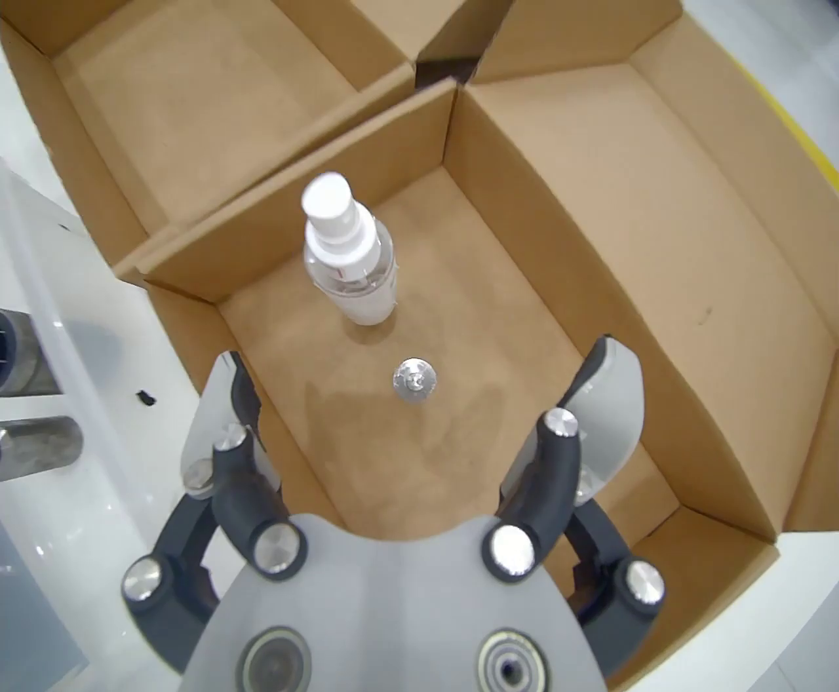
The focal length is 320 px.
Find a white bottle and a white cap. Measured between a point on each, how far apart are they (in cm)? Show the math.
White bottle: at (348, 253), depth: about 11.2 cm
White cap: at (330, 208), depth: about 9.0 cm
Difference in the image plane: about 0.7 cm
Depth difference = 11.2 - 9.0 = 2.2 cm
Straight-line distance = sqrt(difference in the image plane^2 + depth difference^2) = sqrt(0.7^2 + 2.2^2) = 2.3 cm
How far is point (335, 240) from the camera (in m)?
0.103
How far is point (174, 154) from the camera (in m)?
0.244
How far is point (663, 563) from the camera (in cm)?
18.1
